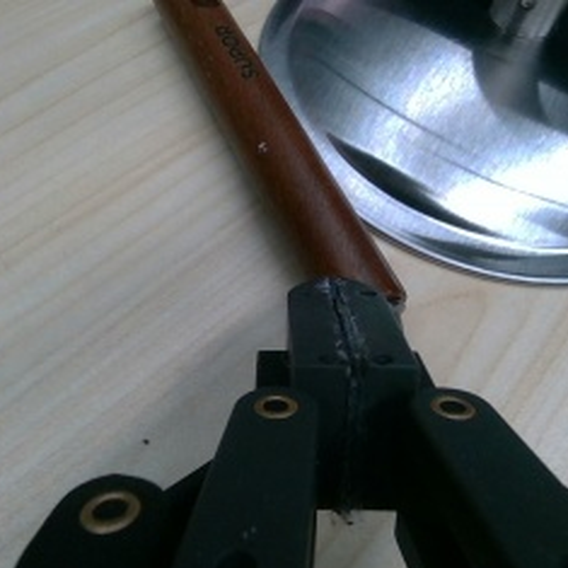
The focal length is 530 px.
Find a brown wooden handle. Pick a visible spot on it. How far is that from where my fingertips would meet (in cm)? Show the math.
Where the fingertips would meet: pixel (330, 325), depth ~ 11.4 cm
Brown wooden handle: pixel (271, 146), depth ~ 12.9 cm
Forward = object depth - fingertip depth = 12.9 - 11.4 = 1.5 cm
Right of the fingertips ~ -1.3 cm
Down from the fingertips ~ -4.3 cm
Straight-line distance = sqrt(forward**2 + right**2 + down**2) = sqrt(1.5**2 + (-1.3)**2 + (-4.3)**2) = 4.7 cm
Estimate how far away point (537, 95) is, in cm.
15.5
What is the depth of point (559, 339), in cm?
12.5
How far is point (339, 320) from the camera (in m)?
0.087
